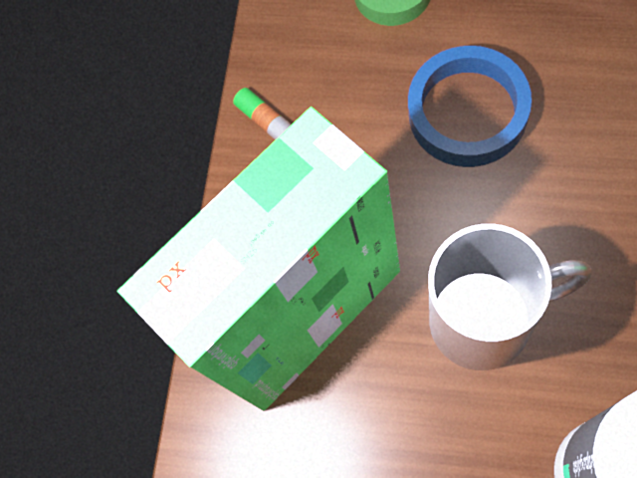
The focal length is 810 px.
camera depth of the battery near (261, 113) = 0.675 m
the box near (274, 263) vs the point at (10, 128) closest = The box near (274, 263)
the mug near (493, 294) depth from viewpoint = 0.615 m
depth reading for the point at (495, 76) = 0.671 m
lens-to-point at (372, 466) distance = 0.591 m
distance the battery near (261, 113) to the box near (274, 263) = 0.264 m
the point at (290, 93) depth from viewpoint = 0.699 m
larger camera distance the point at (359, 6) or the point at (577, 472) = The point at (359, 6)
